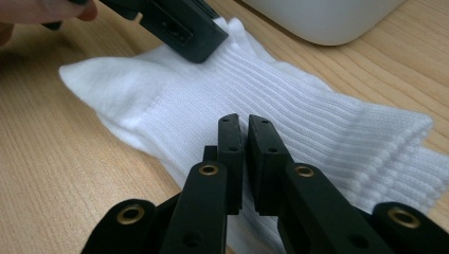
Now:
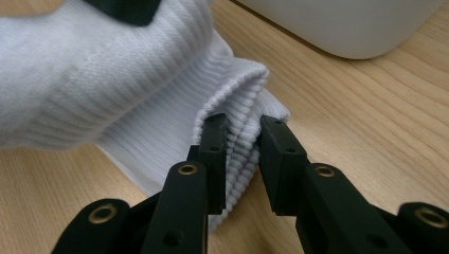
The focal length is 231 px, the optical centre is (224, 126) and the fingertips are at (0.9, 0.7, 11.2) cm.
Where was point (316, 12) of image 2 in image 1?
out of view
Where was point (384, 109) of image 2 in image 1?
[347, 90]
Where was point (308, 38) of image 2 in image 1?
[283, 23]
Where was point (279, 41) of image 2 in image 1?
[257, 26]
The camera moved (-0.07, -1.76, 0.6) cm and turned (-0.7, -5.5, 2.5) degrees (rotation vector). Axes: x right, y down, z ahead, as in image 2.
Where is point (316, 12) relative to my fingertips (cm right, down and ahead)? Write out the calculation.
Match in image 1: out of view, so can't triangulate
Depth ≈ 12.2 cm
Right of the camera = (x - centre x) · depth / focal length = (316 - 224) · 12.2 / 231 = 4.9 cm
Down from the camera = (y - centre y) · depth / focal length = (12 - 126) · 12.2 / 231 = -6.0 cm
From the fingertips = (right, down, depth) - fingertips = (4.9, -6.0, 12.2) - (0.9, 0.7, 11.2) = (4.0, -6.7, 1.0) cm
Between the fingers? no
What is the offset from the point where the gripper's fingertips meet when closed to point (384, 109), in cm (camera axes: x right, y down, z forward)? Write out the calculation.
Match in image 1: (347, 90)
Lens distortion: small
Corrected for the turn = (347, 90) rotated by (0.7, 5.5, -2.5) degrees = (375, 79)
Parallax in y = 79 - 109 = -30 px
Pixels from centre = 79 - 126 = -47 px
Depth = (focal length · move down - pixels from centre · move ahead) / parallax = (231 · (-1.76) - (-47) · 0.6) / (-30) = (-406.56 - (-28.2)) / (-30) = -378.36 / (-30) = 12.6 cm
Right of the camera ≈ 8.9 cm
Down from the camera ≈ -1.0 cm
From the fingertips = (right, down, depth) - fingertips = (8.9, -1.0, 12.6) - (0.9, 0.7, 11.2) = (8.0, -1.7, 1.4) cm
Between the fingers? no
